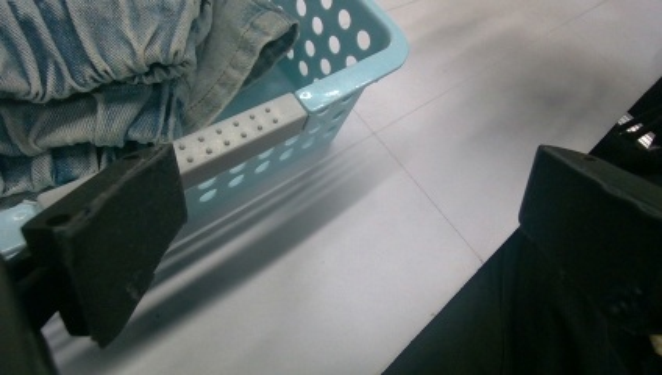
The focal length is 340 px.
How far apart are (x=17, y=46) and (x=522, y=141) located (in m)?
0.302

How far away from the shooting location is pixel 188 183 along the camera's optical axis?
0.104 meters

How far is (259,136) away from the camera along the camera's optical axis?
109 millimetres

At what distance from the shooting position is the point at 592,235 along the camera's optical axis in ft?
0.231

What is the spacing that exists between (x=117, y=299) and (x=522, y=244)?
0.764 ft

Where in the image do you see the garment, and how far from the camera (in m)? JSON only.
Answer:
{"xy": [100, 63], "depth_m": 0.135}

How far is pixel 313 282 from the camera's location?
0.570ft

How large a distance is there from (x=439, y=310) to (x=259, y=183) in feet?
0.399

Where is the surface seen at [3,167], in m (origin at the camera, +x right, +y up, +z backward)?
(-0.134, 0.008, -0.138)

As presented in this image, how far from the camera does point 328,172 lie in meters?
0.205

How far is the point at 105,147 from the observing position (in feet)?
0.487

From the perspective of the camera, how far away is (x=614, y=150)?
0.343 meters

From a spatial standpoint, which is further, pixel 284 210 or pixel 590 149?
pixel 590 149

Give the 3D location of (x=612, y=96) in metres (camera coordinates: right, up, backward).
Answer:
(0.277, 0.090, -0.331)

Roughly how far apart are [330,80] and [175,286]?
11.6 centimetres

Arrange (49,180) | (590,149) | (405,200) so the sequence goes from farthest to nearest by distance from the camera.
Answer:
(590,149) → (405,200) → (49,180)

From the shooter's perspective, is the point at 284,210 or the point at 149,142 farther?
the point at 284,210

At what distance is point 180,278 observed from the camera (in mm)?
159
